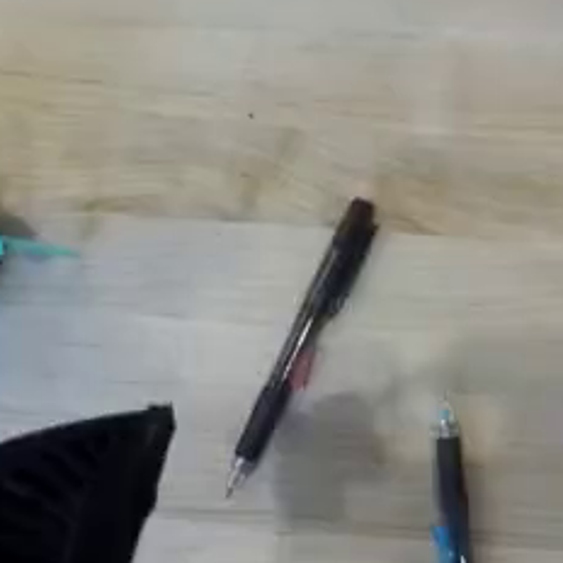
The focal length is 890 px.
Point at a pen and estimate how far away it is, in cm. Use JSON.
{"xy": [333, 280], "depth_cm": 39.7}
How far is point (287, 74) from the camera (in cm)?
41.5
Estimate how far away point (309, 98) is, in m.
0.413
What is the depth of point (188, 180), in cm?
41.2
